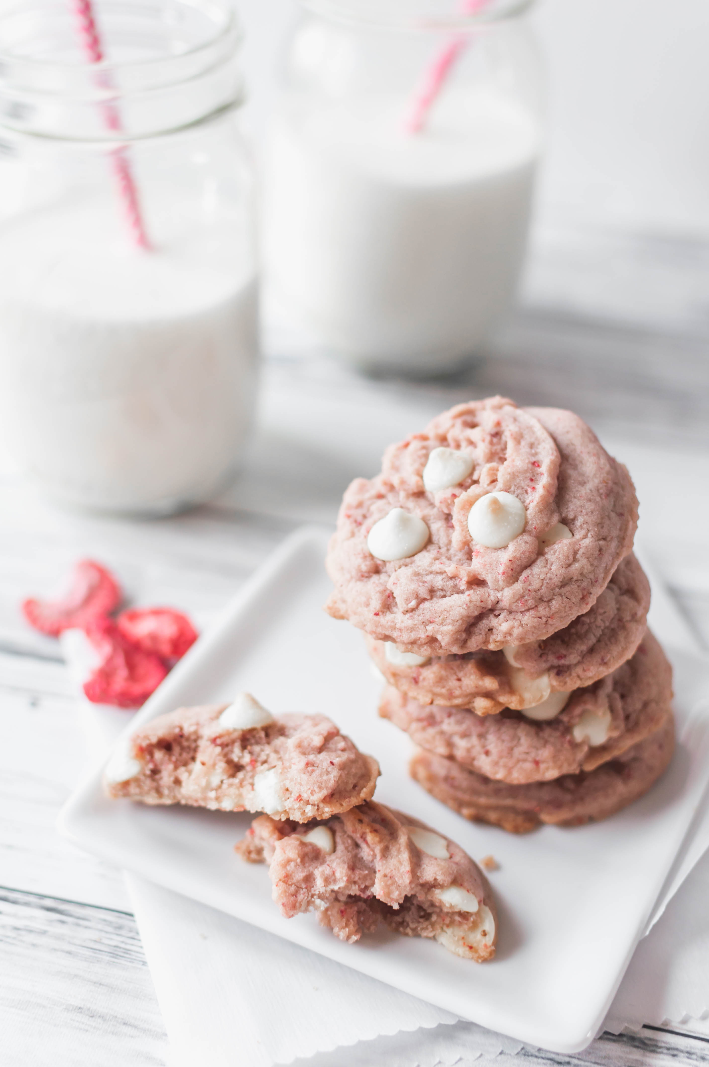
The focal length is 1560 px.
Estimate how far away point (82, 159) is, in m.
0.391
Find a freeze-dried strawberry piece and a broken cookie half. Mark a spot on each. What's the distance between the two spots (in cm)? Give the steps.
Freeze-dried strawberry piece: pixel (76, 601), depth: about 40.7 cm
Broken cookie half: pixel (242, 763), depth: about 32.4 cm
Difference across the image: about 5.8 cm
Depth difference = 40.7 - 32.4 = 8.3 cm
Distance = sqrt(difference across the image^2 + depth difference^2) = sqrt(5.8^2 + 8.3^2) = 10.1 cm
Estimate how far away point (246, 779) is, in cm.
32.1
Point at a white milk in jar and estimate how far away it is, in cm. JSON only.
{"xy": [400, 224], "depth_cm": 44.3}
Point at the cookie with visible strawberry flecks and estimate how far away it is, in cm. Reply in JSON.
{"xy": [483, 544], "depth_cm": 30.7}
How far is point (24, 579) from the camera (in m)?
0.423
